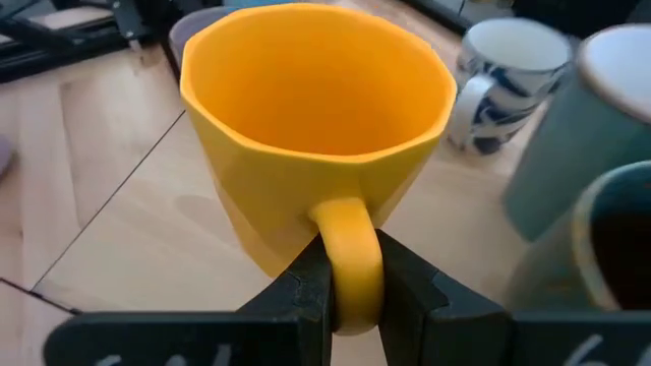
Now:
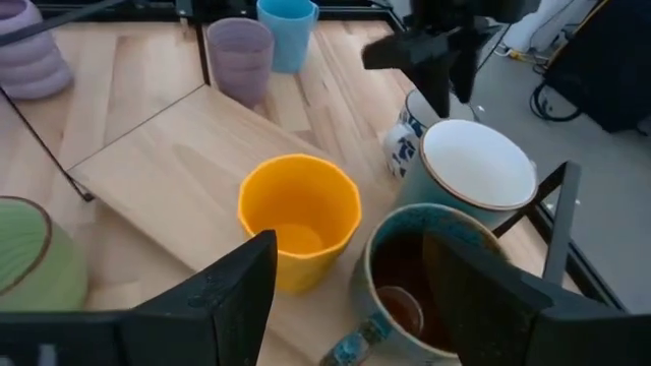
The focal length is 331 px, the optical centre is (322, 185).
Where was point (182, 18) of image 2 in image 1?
[132, 41]
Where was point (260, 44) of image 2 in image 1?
hidden
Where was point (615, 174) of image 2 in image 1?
hidden
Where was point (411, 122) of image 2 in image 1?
[488, 70]
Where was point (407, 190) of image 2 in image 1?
[565, 162]
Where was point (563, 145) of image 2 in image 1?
hidden
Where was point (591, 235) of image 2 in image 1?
hidden
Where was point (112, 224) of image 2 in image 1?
hidden
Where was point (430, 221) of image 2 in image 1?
out of view
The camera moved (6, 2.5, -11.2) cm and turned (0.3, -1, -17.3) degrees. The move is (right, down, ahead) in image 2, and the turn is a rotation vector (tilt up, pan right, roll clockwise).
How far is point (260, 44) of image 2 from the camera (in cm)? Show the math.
In image 1: hidden, so can't triangulate
Depth ≈ 45.9 cm
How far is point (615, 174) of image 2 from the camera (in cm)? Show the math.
In image 1: hidden, so can't triangulate
Depth ≈ 188.3 cm
